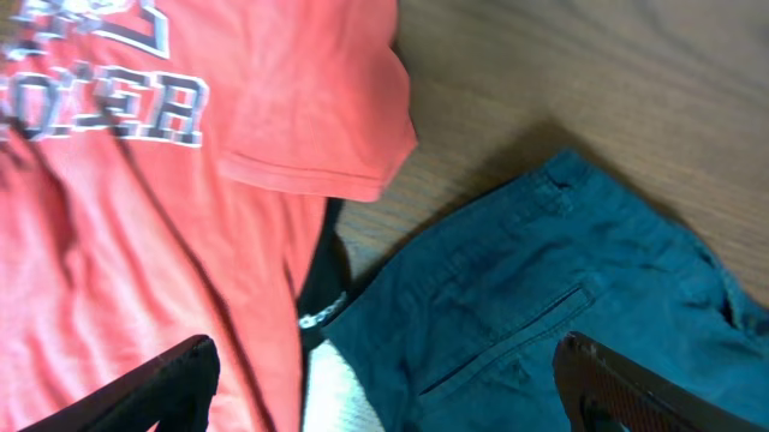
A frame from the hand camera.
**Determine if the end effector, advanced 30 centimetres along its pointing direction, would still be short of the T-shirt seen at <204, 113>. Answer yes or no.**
no

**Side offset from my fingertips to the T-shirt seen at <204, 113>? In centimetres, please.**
12.9 centimetres to the left

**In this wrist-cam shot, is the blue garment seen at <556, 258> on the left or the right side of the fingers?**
right

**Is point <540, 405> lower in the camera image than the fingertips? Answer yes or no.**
yes

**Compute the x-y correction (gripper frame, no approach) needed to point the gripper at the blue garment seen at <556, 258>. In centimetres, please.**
11.5 centimetres to the right; 7.0 centimetres down

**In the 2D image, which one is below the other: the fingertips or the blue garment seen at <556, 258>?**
the fingertips

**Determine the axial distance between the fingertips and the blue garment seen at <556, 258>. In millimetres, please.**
approx. 154 millimetres

